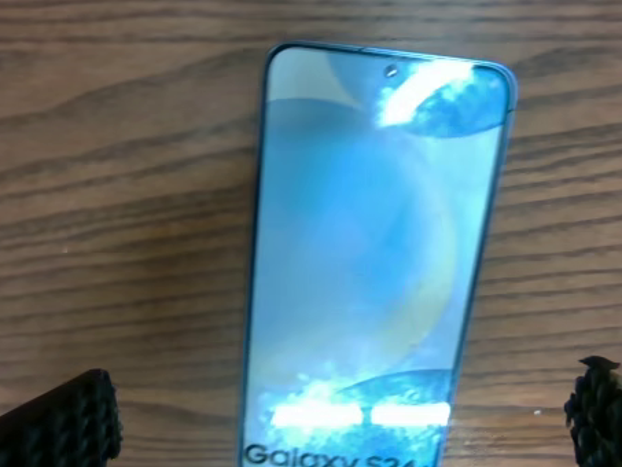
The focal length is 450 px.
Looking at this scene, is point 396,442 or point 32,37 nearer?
point 32,37

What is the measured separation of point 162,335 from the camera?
0.539 ft

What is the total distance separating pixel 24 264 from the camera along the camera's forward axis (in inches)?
6.27

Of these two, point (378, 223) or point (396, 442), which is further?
point (396, 442)

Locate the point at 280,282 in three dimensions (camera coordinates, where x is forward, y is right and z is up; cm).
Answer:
(14.8, -1.0, -1.6)

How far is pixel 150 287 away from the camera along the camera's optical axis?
16.0 cm

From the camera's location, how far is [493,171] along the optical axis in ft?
0.444

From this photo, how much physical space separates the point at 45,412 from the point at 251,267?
8.3cm

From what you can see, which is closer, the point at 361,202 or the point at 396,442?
the point at 361,202

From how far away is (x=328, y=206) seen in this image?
141 mm

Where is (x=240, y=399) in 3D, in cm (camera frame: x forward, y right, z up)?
(17.0, -2.6, -6.3)

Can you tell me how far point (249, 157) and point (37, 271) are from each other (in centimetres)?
8.6

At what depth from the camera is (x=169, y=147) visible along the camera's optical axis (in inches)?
5.79

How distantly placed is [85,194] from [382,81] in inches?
4.07

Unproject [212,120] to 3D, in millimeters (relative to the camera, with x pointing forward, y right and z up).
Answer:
(144, -31, 36)

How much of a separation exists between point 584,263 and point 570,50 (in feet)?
0.233

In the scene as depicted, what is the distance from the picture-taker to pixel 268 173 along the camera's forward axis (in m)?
0.140

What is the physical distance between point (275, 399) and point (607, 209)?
133 millimetres

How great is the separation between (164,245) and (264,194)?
0.137 feet

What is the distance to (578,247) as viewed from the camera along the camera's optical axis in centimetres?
14.9

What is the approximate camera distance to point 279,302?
15.0 centimetres
